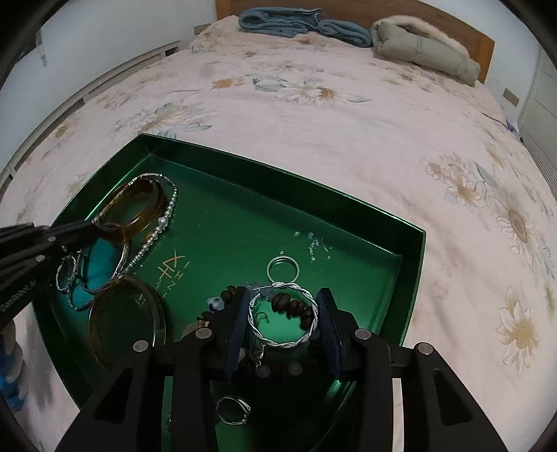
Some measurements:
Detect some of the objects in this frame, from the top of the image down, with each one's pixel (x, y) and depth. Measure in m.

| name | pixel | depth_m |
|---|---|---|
| brown bangle | [156, 206] | 0.155 |
| green metal tray | [233, 214] | 0.162 |
| pearl necklace | [163, 222] | 0.152 |
| brown bangle | [110, 292] | 0.117 |
| silver ring | [307, 294] | 0.124 |
| silver ring | [245, 406] | 0.090 |

